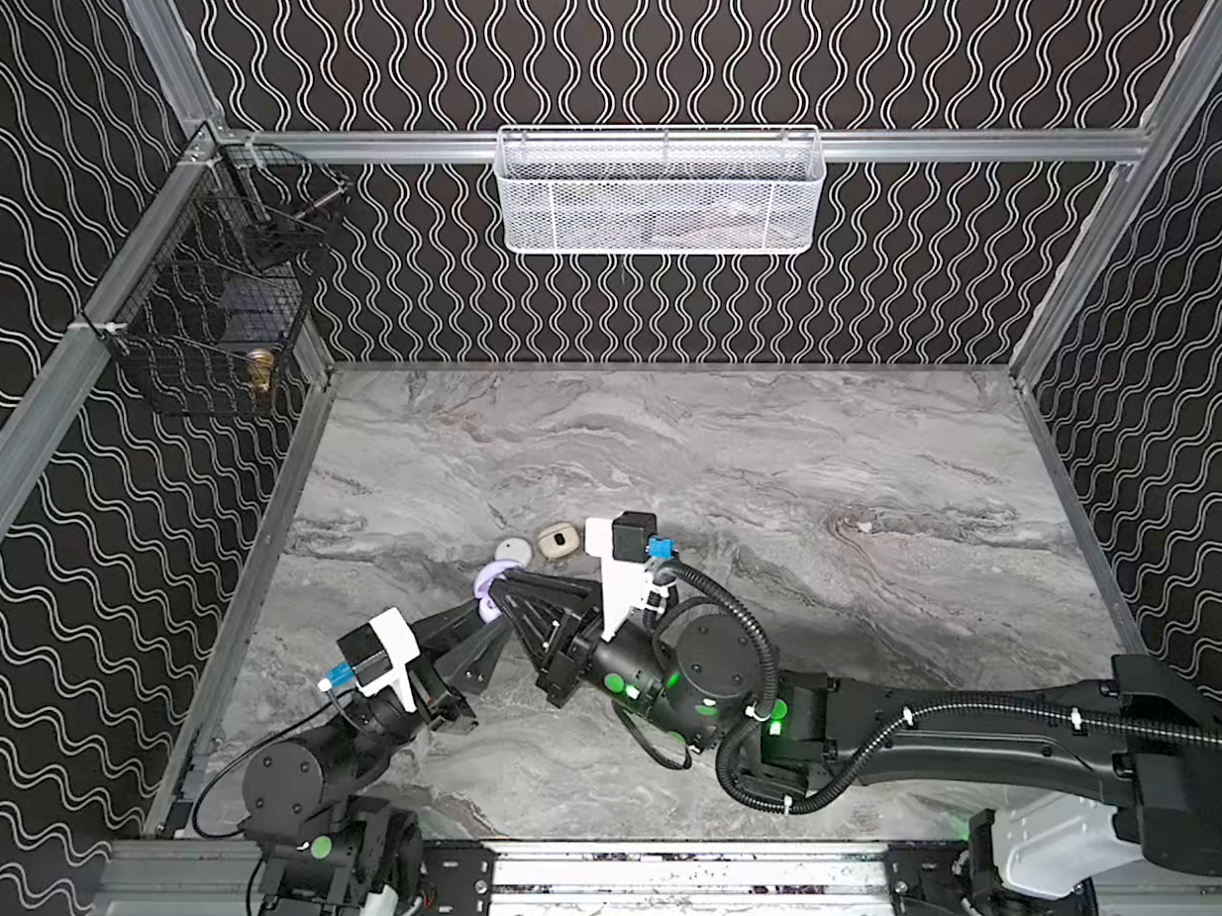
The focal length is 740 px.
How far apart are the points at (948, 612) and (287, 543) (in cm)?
89.2
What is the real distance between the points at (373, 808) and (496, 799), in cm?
25.5
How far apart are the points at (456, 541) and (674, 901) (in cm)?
51.6
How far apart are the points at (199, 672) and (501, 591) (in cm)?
59.9
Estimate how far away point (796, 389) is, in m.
1.211
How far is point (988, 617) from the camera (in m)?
0.953
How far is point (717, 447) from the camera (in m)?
1.135
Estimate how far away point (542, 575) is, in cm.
60.0
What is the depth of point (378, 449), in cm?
113.4
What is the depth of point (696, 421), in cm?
116.0
